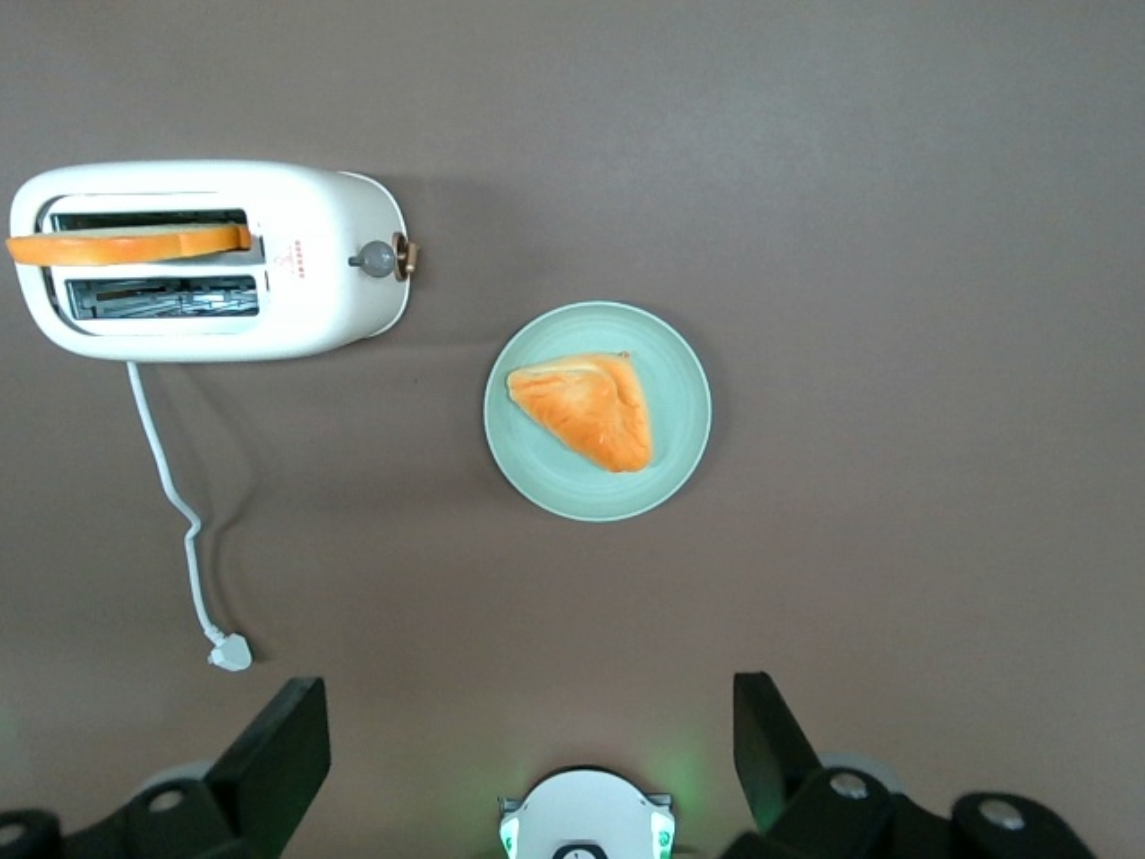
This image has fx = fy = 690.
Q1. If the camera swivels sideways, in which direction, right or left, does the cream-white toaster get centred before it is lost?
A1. left

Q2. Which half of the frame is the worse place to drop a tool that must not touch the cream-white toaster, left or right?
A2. left

